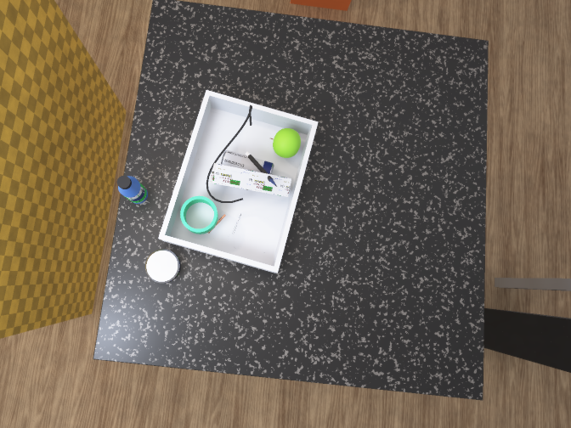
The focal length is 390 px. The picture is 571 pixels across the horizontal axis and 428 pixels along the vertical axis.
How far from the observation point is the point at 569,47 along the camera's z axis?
7.727 feet

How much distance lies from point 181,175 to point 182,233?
0.506ft

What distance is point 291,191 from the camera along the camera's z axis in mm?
1060

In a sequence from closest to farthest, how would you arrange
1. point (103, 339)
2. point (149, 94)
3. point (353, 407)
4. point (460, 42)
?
1. point (103, 339)
2. point (149, 94)
3. point (460, 42)
4. point (353, 407)

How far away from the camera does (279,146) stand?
1008 millimetres

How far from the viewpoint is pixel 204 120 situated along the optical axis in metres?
1.022

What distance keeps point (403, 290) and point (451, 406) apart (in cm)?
124.0

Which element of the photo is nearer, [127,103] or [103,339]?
[103,339]

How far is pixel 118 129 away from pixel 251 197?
1.167 metres

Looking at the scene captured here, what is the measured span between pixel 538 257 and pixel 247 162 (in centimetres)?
181.6

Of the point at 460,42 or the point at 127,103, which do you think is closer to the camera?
the point at 460,42

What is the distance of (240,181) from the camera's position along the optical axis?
37.05 inches

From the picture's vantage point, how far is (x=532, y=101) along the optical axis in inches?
89.40

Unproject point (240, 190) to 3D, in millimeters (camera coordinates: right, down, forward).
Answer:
(-123, -63, 1043)

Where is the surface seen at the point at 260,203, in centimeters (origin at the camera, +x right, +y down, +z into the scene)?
(-6.8, -2.9, 104.5)

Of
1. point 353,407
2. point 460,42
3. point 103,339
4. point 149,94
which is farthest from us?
point 353,407

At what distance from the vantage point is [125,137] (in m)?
1.942

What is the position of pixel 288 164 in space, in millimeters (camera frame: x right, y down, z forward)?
(6, -135, 1072)

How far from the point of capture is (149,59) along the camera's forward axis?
1.069m

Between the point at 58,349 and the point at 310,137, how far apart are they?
1.574 m

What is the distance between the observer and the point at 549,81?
2.304 meters

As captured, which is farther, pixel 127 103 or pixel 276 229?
pixel 127 103

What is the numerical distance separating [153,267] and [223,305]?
20.2cm
